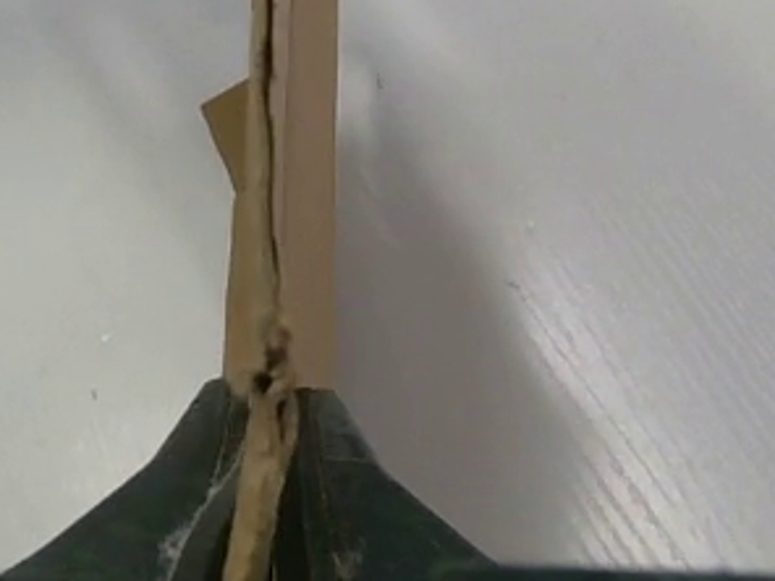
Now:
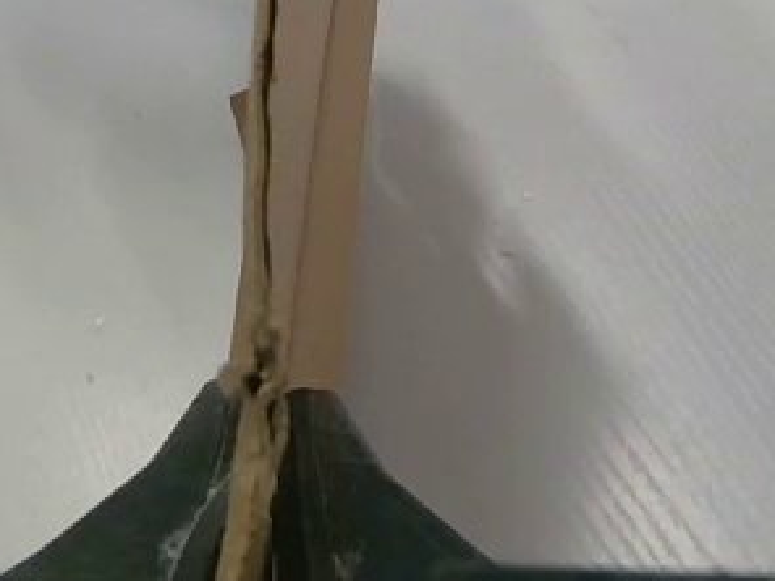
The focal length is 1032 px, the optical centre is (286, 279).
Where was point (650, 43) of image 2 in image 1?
[658, 75]
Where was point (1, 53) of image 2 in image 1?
[13, 69]
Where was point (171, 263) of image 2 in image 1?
[176, 282]
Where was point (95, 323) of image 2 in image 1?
[99, 340]
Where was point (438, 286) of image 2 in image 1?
[441, 312]
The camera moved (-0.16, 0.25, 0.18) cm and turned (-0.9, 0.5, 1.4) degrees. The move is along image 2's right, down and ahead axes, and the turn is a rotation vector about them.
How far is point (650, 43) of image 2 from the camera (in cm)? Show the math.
Match in image 1: (658, 75)
Lens distortion: small
With the camera's turn undone = (658, 75) rotated by (0.9, -0.5, -1.4) degrees = (644, 50)
Shift in y = 50 - 43 = 7 px, too small to triangulate
Depth ~ 37.9 cm
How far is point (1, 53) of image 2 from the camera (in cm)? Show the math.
Match in image 1: (13, 69)
Lens distortion: small
With the camera's turn undone = (13, 69) rotated by (0.9, -0.5, -1.4) degrees = (-3, 58)
Shift in y = 58 - 53 = 5 px, too small to triangulate
Depth ~ 48.4 cm
